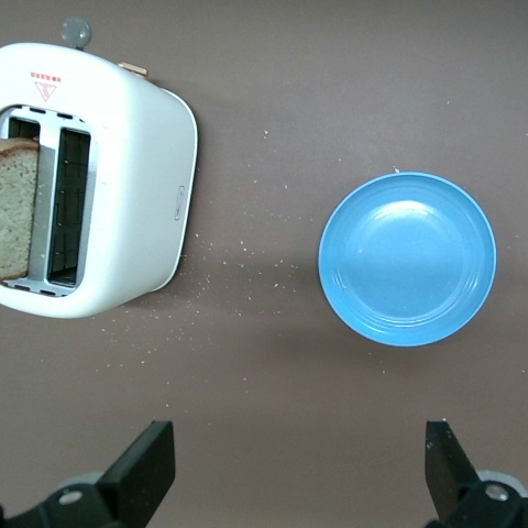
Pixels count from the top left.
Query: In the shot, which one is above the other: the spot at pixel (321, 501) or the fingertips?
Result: The fingertips.
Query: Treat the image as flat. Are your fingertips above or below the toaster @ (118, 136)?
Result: Below.
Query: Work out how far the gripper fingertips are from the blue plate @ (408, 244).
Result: About 36 cm.
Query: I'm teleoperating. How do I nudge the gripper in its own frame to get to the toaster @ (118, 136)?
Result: 16 cm left; 15 cm up; 18 cm forward.
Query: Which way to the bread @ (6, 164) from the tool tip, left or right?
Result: Left.
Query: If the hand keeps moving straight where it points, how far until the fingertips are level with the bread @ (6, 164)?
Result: About 15 cm.
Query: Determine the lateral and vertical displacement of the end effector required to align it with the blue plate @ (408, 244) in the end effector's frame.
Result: 10 cm right; 6 cm up.
